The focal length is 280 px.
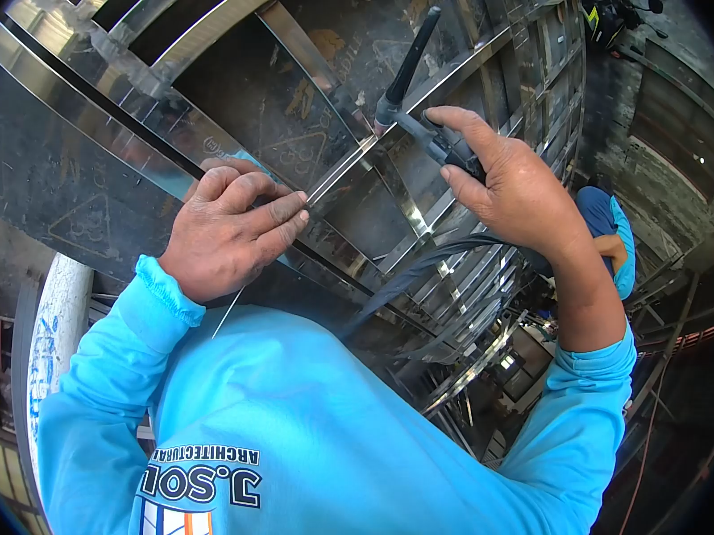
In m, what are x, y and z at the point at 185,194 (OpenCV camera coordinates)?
(-0.150, -0.062, 0.200)

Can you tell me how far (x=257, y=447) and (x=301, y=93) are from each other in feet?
1.07

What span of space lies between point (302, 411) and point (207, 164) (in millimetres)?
220

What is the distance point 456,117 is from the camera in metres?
0.18

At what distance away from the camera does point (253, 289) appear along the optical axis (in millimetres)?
375

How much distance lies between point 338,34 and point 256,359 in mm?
353

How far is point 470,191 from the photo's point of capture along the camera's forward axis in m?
0.20

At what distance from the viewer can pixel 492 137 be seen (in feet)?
0.56

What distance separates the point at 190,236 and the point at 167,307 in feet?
0.22

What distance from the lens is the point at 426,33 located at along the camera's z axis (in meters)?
0.14

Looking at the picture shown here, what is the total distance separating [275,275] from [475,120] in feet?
1.07

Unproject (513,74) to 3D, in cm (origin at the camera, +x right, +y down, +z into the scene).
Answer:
(30.4, -36.4, 36.6)

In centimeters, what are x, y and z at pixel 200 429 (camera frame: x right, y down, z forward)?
(-10.8, 11.5, 14.5)

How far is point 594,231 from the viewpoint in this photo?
0.89m

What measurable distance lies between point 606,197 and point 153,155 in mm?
1499

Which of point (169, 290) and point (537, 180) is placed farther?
point (169, 290)

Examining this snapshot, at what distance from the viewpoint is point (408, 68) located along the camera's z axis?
0.18m

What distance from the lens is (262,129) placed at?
252 millimetres

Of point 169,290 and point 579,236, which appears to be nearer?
point 579,236

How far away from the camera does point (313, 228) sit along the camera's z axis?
316 mm
